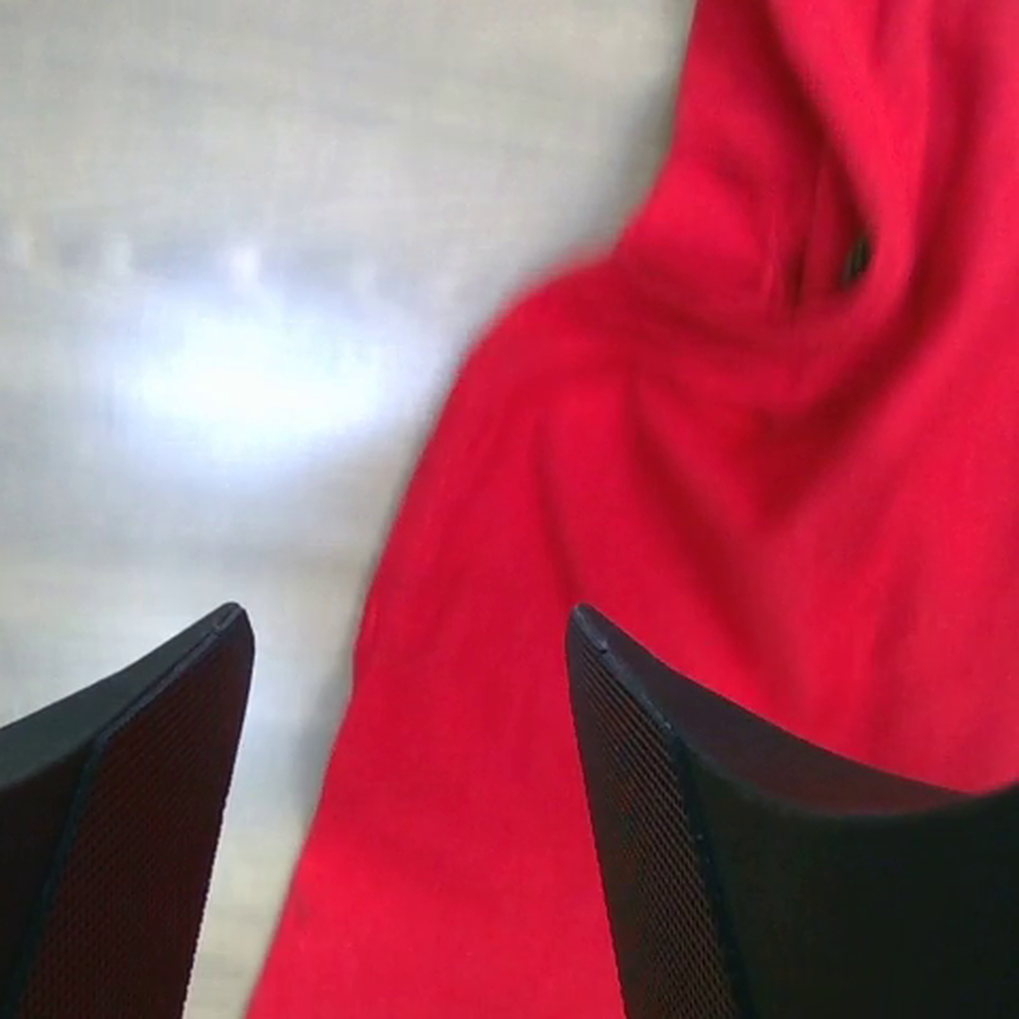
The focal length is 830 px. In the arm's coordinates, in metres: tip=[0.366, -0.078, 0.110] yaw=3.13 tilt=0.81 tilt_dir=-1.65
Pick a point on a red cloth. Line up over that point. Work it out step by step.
Red cloth: pixel (831, 489)
Spot straight below the gripper: (395, 562)
Error right in the picture ≈ 0.129 m
Error up in the picture ≈ 0.020 m
Picture right, in the arm's axes = (cos(yaw), sin(yaw)) = (cos(3.13), sin(3.13)) = (-1.000, 0.012)
Picture up, in the arm's axes = (-sin(yaw), cos(yaw)) = (-0.012, -1.000)
Move = error right * picture right + error up * picture up = 0.129 * (-1.000, 0.012) + 0.020 * (-0.012, -1.000) = (-0.129, -0.018) m
New position = tip + move = (0.366, -0.078) + (-0.129, -0.018) = (0.237, -0.096) m
Distance to move = sqrt((-0.129)^2 + (-0.018)^2) = 0.130 m
Already lined up (within 0.02 m)? 0.130 >= 0.02, so no
